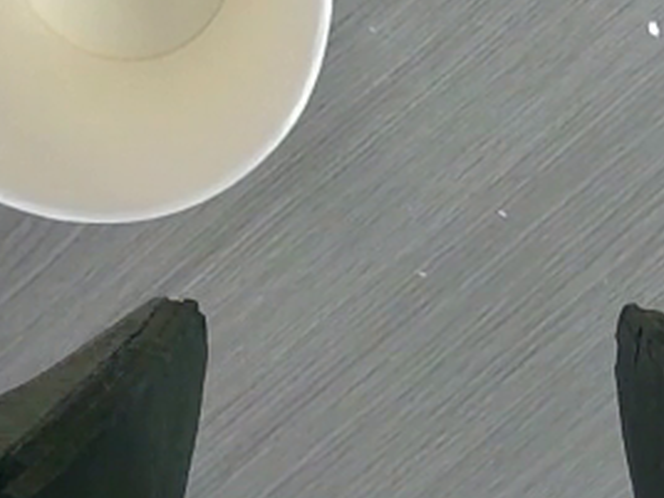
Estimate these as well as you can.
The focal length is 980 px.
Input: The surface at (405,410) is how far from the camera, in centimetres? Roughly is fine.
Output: 35 cm
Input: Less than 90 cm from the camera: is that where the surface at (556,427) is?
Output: Yes
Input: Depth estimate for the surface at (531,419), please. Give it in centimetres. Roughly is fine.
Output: 37 cm
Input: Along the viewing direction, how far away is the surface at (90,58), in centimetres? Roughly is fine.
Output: 29 cm
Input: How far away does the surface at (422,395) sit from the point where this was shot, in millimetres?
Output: 354 mm
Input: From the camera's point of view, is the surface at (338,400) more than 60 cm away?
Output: No
